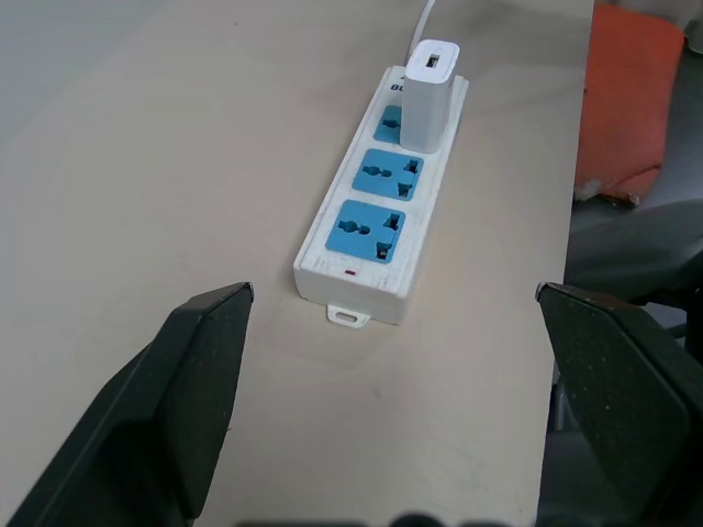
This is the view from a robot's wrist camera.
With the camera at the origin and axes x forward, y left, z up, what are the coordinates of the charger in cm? (21.6, -3.9, 8.4)
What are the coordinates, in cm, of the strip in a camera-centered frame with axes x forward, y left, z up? (22.2, -1.1, 2.7)
